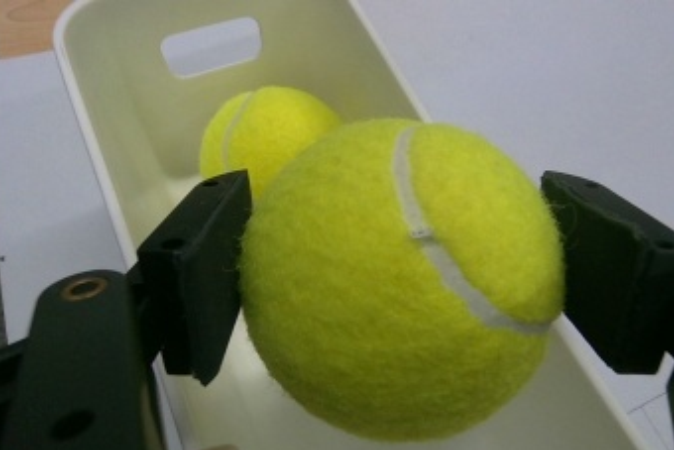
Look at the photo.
The span of the tennis ball at <403, 276> from edge to edge is 6.5 centimetres.
Of the two, the tennis ball at <403, 276> and the open white bin at <115, 110>, the one nearest the camera is the tennis ball.
